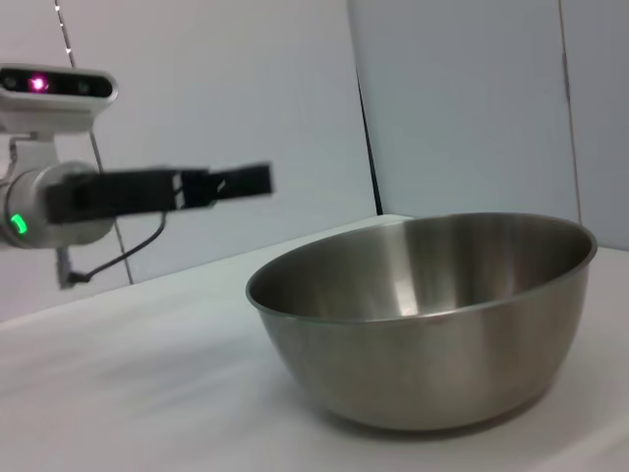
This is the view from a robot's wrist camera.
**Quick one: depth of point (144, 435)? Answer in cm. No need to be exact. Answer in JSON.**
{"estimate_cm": 41}

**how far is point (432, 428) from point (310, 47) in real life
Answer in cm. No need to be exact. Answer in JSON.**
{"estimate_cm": 69}

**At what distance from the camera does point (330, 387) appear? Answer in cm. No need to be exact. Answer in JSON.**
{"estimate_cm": 34}

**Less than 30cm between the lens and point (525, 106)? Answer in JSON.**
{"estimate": false}

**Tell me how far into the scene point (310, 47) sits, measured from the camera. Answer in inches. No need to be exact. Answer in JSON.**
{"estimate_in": 35}

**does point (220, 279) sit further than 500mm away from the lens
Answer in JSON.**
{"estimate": true}

